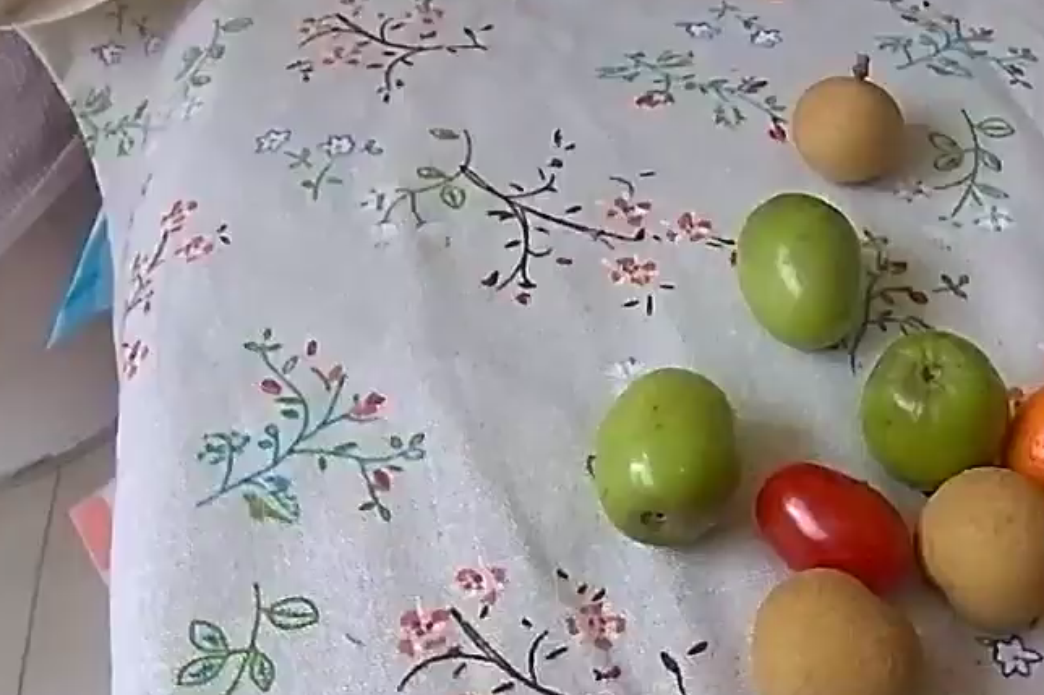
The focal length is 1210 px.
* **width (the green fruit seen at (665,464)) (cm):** 2.6
